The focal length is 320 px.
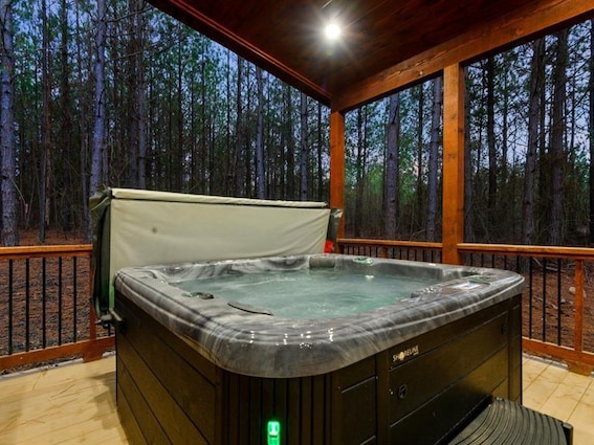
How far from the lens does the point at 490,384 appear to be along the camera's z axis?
1.33m

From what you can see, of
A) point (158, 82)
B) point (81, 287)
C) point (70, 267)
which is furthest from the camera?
point (158, 82)

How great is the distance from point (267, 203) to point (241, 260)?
1.80 feet

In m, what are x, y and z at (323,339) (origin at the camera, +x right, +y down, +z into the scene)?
(0.06, 0.25, 0.68)

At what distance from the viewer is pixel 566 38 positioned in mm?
7059

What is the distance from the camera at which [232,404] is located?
0.71 metres

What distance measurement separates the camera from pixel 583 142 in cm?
988

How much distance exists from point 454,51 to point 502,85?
25.8 feet

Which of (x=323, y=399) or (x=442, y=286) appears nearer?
(x=323, y=399)

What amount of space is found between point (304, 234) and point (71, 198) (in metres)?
14.5

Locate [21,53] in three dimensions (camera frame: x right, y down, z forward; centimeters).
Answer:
(-771, -473, 924)

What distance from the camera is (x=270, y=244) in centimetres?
282

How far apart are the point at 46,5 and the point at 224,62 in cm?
569

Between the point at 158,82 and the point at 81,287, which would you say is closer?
the point at 81,287

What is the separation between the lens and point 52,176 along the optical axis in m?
13.1

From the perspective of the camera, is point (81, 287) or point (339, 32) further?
point (81, 287)

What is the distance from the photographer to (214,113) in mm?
13958

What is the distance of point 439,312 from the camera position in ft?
3.23

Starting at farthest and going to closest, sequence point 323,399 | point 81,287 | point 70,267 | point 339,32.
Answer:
point 70,267 → point 81,287 → point 339,32 → point 323,399

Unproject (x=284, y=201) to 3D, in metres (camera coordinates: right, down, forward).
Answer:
(-0.11, -0.19, 2.86)

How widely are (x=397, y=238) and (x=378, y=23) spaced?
1034 centimetres

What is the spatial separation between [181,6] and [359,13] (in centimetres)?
140

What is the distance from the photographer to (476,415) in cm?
122
